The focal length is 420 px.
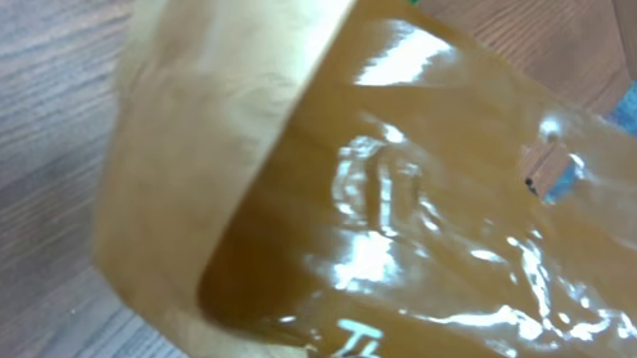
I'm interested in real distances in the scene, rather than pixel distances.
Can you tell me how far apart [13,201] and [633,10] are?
0.906 metres

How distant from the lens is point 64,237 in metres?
0.266

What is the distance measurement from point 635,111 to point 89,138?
867 mm

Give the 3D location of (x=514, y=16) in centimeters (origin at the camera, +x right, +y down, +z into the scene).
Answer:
(25.6, -21.4, 54.5)

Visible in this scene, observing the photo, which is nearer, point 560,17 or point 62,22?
point 62,22

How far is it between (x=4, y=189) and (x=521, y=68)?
578 millimetres

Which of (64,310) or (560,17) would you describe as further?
(560,17)

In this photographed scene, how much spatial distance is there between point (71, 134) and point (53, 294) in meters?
0.103

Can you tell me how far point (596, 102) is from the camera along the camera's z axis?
682mm

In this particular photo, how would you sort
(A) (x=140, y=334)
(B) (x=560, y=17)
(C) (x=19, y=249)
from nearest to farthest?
(C) (x=19, y=249), (A) (x=140, y=334), (B) (x=560, y=17)

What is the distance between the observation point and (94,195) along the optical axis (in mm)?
275

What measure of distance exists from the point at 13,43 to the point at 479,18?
18.56 inches

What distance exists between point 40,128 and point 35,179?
0.032 m

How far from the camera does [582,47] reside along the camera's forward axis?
65.3 cm

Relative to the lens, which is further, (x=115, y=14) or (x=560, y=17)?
(x=560, y=17)

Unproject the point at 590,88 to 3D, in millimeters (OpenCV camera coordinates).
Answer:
(435, -146, 670)

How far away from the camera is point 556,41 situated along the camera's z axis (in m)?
0.608

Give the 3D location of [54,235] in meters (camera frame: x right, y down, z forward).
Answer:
(-0.168, 0.036, 0.262)

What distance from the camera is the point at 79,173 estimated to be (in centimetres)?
26.9

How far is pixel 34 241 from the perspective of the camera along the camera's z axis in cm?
25.6

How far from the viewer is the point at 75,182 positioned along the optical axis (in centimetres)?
26.8

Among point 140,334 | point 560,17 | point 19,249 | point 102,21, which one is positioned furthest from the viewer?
point 560,17

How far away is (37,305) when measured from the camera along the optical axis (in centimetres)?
25.8
